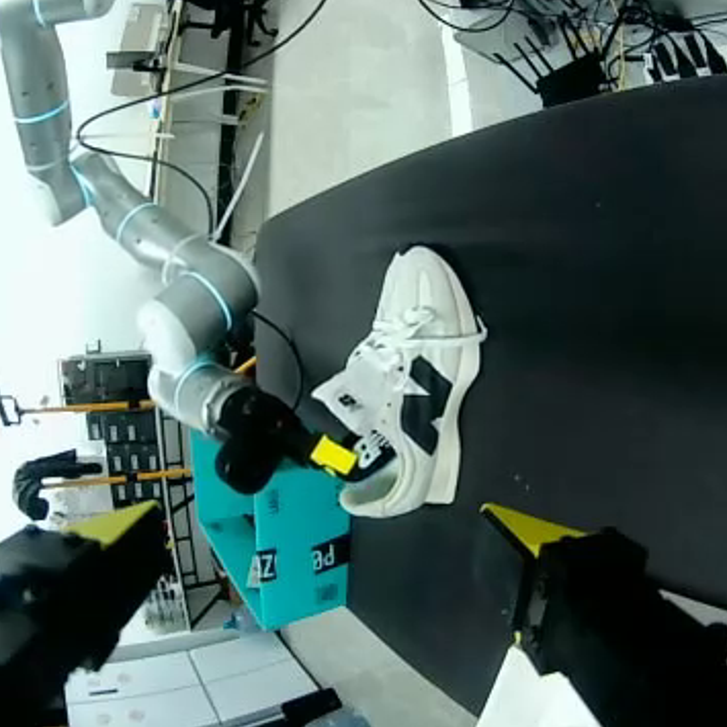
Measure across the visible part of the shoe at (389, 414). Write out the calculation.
Actual size ≈ 28.3 cm
Edge pixels: (371, 515), (421, 247)
Size in pixels = √((421 - 371)² + (515 - 247)²) = 273 px
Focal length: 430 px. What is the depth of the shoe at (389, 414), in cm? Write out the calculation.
Depth = focal length · actual size / size in pixels = 430 · 28.3 / 273 = 44.6 cm
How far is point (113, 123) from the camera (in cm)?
275.8
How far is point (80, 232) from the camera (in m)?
2.776
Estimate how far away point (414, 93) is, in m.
1.461
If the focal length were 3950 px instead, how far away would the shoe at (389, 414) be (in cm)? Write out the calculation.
Depth = focal length · actual size / size in pixels = 3950 · 28.3 / 273 = 409.5 cm
